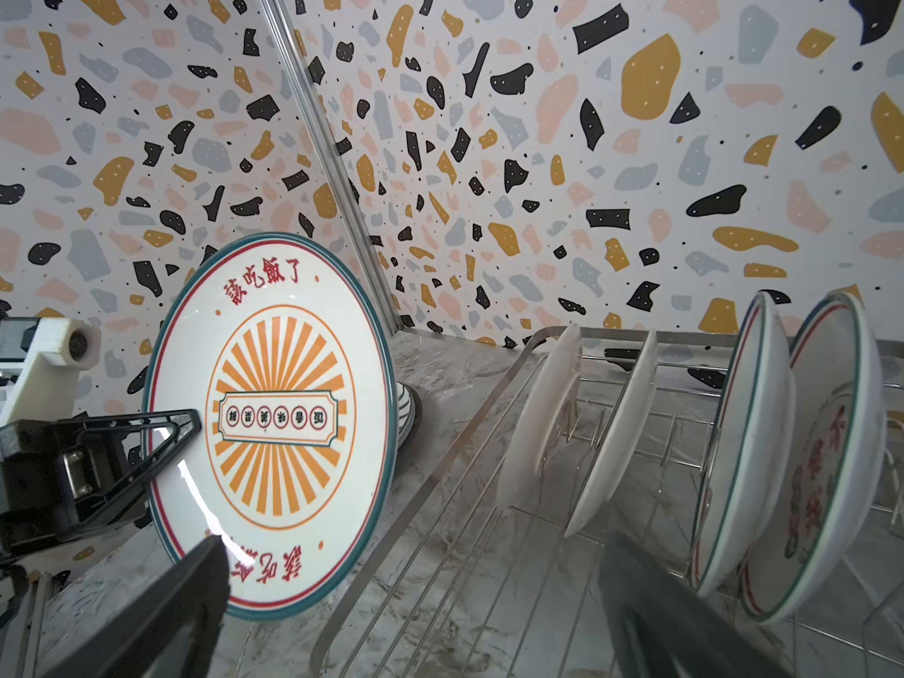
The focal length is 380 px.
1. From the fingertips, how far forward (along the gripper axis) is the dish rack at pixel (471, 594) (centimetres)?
15.1 centimetres
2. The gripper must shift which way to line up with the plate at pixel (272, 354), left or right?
left
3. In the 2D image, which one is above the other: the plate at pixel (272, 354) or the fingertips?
the plate at pixel (272, 354)
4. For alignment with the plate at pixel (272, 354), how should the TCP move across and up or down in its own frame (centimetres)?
8.7 centimetres to the left / 2.8 centimetres down
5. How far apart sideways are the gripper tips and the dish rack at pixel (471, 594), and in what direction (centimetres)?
5.4 centimetres to the right
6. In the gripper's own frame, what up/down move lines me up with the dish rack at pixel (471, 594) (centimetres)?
27.1 centimetres down
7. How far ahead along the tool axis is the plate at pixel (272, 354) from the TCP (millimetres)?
145 millimetres
